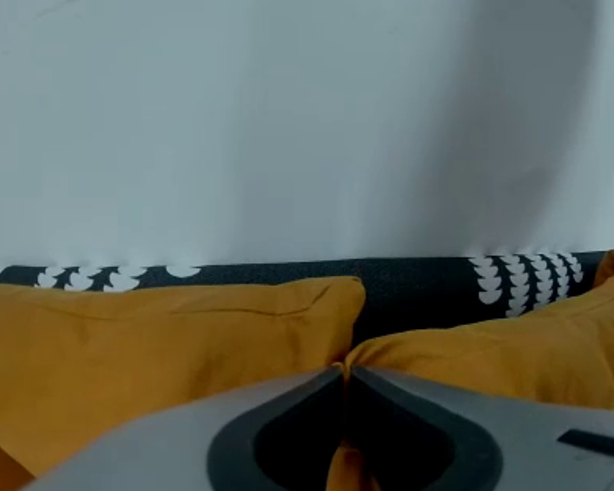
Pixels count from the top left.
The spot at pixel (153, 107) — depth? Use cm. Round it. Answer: 18
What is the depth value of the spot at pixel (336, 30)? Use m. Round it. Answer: 0.15
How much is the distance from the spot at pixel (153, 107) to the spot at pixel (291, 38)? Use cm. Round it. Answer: 13
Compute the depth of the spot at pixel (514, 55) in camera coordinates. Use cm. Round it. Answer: 15
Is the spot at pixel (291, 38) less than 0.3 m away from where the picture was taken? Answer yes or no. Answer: Yes
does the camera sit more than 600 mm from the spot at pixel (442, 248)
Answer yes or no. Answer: No
